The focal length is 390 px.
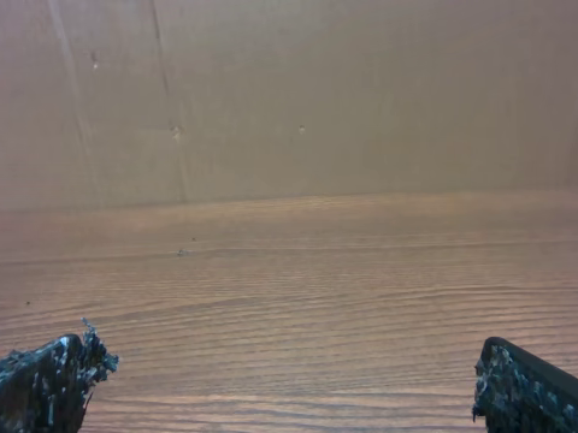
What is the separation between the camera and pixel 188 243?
52.2 cm

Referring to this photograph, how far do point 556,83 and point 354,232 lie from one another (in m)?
0.369

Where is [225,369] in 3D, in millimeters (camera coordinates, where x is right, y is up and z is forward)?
(-53, -128, 325)

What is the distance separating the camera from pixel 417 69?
1.810 ft

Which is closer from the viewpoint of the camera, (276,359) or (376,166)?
(276,359)

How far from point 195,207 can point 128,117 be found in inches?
6.67

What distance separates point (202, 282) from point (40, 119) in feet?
1.283

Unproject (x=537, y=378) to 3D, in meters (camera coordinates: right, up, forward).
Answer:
(0.047, -0.031, 0.074)

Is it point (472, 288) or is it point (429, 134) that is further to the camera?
point (429, 134)

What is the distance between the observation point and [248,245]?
505mm

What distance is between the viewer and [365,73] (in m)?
0.557

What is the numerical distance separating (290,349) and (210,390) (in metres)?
0.075

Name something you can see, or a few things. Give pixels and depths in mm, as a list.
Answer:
- brown cardboard wall (293, 96): 572 mm

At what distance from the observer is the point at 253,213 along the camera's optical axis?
1.936 ft

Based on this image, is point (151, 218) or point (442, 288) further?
point (151, 218)

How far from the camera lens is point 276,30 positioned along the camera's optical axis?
0.535 meters

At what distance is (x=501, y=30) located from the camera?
0.527 meters

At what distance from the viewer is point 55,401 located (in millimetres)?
79
